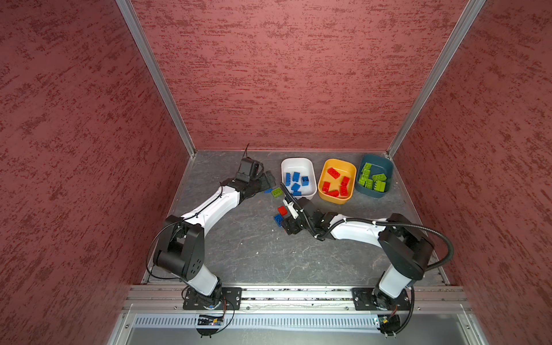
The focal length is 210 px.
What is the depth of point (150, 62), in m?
0.858
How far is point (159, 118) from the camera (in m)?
0.953
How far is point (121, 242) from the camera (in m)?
0.724
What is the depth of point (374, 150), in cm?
128.0
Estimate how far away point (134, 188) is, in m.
0.784
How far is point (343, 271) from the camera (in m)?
0.822
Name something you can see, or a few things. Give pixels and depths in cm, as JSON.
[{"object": "green lego brick on side", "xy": [380, 186], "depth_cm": 104.4}, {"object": "green lego brick flat", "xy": [379, 177], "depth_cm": 109.8}, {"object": "green lego brick", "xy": [365, 175], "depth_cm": 108.1}, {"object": "red lego brick small", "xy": [332, 171], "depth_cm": 112.1}, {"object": "green lego brick", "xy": [366, 170], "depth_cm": 111.3}, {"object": "yellow plastic container", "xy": [337, 180], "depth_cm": 109.7}]
